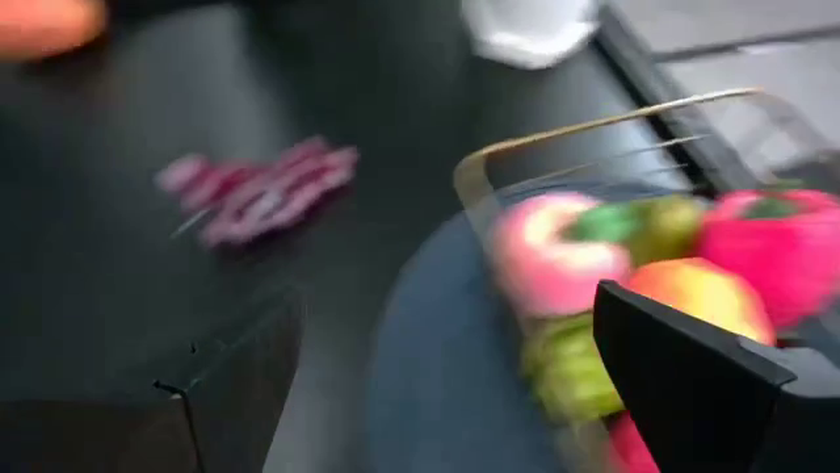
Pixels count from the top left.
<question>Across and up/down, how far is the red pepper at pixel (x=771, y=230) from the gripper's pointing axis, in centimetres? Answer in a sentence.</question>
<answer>The sideways and vertical offset from the gripper's axis to the red pepper at pixel (x=771, y=230) is 17.7 cm to the right and 2.1 cm down.</answer>
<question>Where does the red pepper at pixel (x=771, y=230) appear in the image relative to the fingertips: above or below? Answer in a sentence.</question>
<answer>In the image, the red pepper at pixel (x=771, y=230) is above the fingertips.</answer>
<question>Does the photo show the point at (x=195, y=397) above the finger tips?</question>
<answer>No.</answer>
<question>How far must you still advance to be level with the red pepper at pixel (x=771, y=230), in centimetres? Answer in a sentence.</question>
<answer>The red pepper at pixel (x=771, y=230) lies ahead of the gripper tips, along the gripper axis, by 11.4 cm.</answer>
